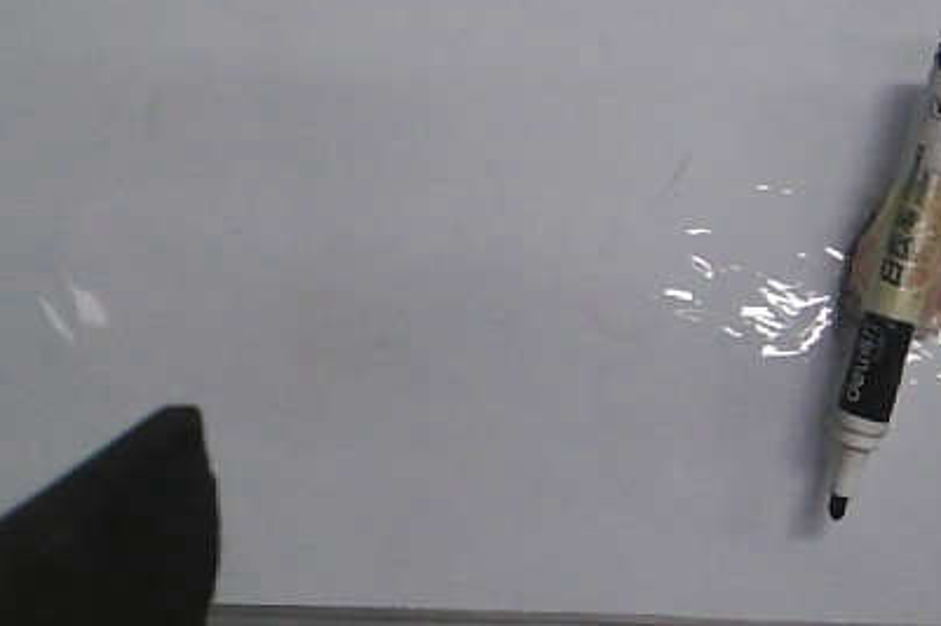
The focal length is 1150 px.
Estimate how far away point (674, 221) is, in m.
0.331
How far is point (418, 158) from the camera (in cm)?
32.9
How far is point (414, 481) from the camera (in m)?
0.325
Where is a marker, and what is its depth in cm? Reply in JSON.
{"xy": [909, 233], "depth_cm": 30.8}
